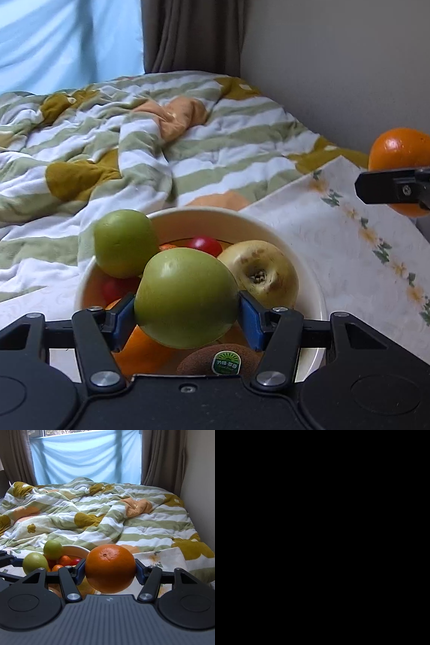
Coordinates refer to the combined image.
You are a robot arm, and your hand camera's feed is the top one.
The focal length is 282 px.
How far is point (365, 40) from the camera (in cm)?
56.0
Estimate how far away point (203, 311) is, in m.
0.115
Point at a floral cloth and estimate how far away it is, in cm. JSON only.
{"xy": [376, 257], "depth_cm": 27.5}
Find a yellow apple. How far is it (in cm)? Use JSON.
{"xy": [259, 272], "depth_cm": 18.9}
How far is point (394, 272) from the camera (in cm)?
26.1
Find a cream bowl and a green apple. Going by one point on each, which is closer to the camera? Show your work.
Cream bowl: pixel (308, 272), depth ≈ 22.3 cm
Green apple: pixel (183, 294), depth ≈ 11.4 cm
Comparison: 11.4 < 22.3
Closer to the camera: green apple
